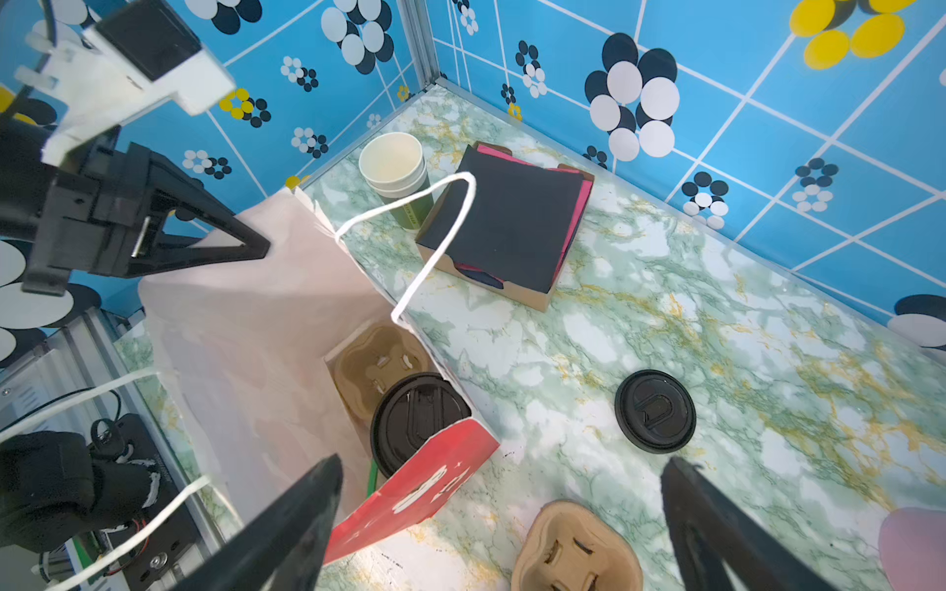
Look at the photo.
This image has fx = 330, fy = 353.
I need the approach-axis distance from the fingertips to the black lid @ (655, 411). Answer in inches.
8.9 inches
what's the side-to-side gap from the fingers to the black lid @ (655, 411)
Answer in inches.
7.4 inches right
